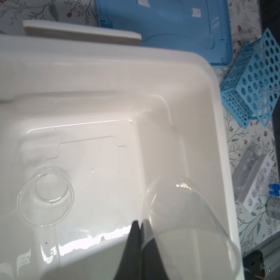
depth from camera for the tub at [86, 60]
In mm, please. ~112 mm
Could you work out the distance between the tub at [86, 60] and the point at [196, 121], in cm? ~12.6 cm
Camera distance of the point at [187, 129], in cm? ~19.2 cm
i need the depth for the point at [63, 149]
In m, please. ~0.255 m
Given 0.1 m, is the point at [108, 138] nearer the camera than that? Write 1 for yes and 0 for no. 0
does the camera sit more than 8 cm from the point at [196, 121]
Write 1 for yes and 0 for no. 1
